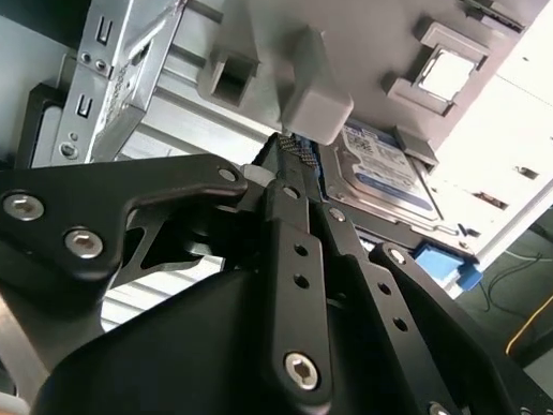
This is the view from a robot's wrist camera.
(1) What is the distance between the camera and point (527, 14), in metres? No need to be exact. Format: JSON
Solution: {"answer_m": 0.32}
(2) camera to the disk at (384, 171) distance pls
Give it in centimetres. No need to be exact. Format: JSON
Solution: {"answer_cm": 30}
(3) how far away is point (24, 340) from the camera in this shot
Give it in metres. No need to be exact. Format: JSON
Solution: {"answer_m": 0.06}
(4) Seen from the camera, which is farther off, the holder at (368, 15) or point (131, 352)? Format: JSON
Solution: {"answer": "holder at (368, 15)"}
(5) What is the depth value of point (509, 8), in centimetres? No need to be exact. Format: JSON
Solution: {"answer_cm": 32}
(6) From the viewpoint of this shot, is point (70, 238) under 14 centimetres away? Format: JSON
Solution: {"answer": true}
